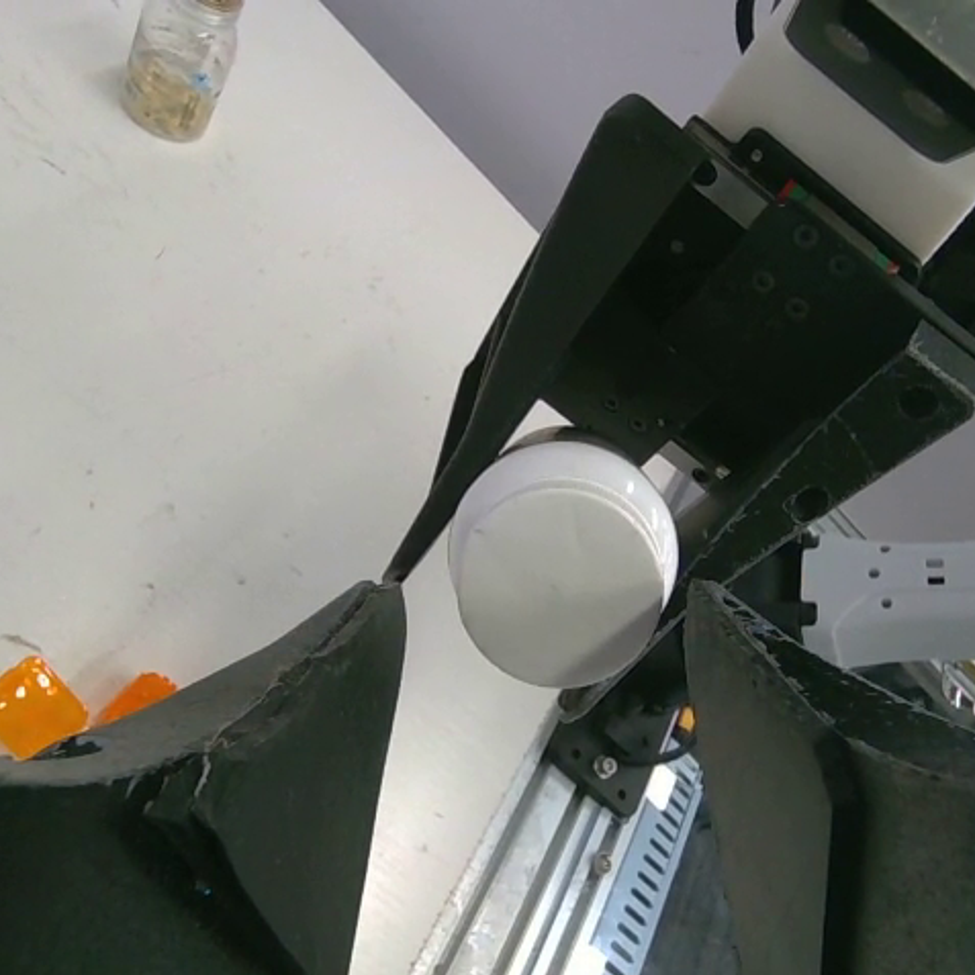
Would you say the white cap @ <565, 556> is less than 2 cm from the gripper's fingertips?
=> Yes.
